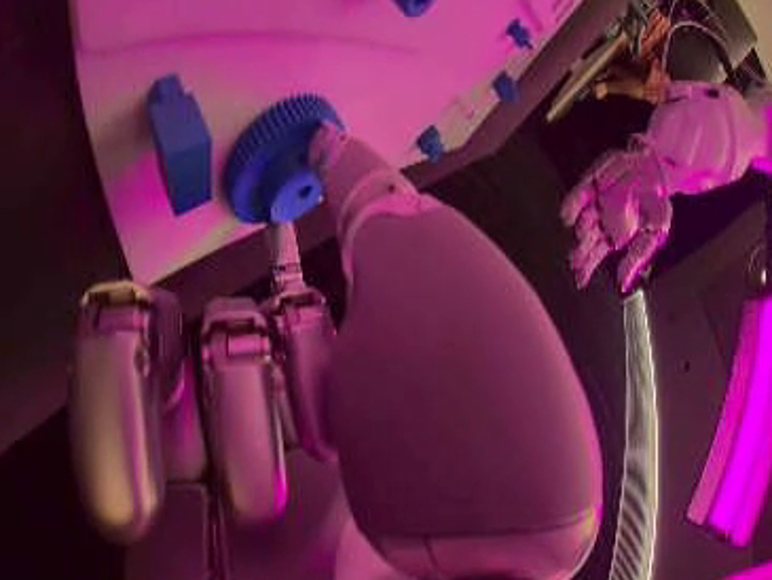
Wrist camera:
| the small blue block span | 31 mm |
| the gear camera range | 110 mm |
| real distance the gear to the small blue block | 55 mm |
